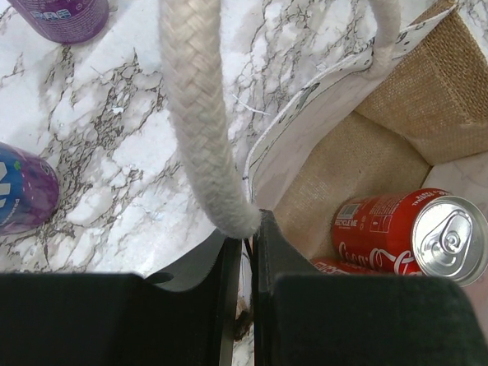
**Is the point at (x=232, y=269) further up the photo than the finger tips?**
no

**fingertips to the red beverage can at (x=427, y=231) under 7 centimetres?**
no

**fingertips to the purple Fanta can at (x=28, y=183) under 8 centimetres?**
no

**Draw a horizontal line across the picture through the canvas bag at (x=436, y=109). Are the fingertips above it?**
no

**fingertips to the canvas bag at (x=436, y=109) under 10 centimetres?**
no

